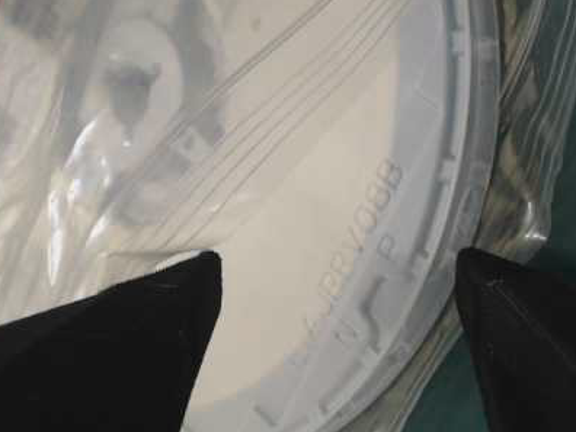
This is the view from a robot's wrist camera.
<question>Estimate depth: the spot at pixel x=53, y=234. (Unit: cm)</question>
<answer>25.0 cm</answer>
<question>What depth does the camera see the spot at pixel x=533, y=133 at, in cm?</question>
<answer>16.7 cm</answer>
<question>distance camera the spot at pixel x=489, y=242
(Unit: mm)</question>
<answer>173 mm</answer>
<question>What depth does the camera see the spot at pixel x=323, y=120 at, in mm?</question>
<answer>190 mm</answer>
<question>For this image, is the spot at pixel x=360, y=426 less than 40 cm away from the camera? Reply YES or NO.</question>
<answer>YES</answer>
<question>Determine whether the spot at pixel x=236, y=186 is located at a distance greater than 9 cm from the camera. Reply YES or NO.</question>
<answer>YES</answer>
